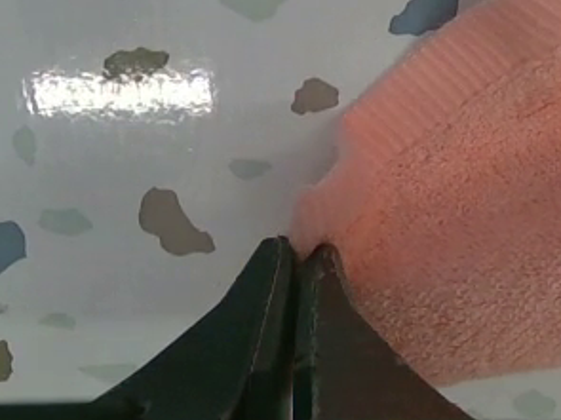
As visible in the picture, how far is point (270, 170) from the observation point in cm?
16.2

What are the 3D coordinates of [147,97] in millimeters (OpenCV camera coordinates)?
(-28, -24, 156)

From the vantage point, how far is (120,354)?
18.4 cm

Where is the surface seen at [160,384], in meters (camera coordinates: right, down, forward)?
(-0.013, 0.019, 0.083)

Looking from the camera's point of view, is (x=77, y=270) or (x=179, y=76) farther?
(x=77, y=270)

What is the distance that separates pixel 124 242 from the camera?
6.73 inches

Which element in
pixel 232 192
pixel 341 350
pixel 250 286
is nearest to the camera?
pixel 341 350

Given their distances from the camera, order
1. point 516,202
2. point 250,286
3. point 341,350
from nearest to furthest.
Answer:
point 341,350, point 250,286, point 516,202

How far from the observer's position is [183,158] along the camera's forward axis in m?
0.162

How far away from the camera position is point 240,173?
0.533 feet

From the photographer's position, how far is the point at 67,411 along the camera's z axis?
1.41 inches

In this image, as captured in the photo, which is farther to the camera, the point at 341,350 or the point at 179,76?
the point at 179,76

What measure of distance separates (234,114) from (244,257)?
0.111ft

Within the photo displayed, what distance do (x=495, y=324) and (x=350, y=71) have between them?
5.8 cm

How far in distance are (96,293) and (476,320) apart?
0.087 meters

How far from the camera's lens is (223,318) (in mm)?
105

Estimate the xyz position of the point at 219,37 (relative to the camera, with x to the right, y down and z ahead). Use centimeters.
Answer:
(-1.2, -3.5, 15.0)

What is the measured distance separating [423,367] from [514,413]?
1.95 inches

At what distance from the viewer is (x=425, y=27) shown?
0.146 meters

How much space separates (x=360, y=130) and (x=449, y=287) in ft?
0.118

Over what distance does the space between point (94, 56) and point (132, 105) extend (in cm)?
1.3

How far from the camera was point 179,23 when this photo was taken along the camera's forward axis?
0.149m

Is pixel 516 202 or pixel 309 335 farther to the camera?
pixel 516 202
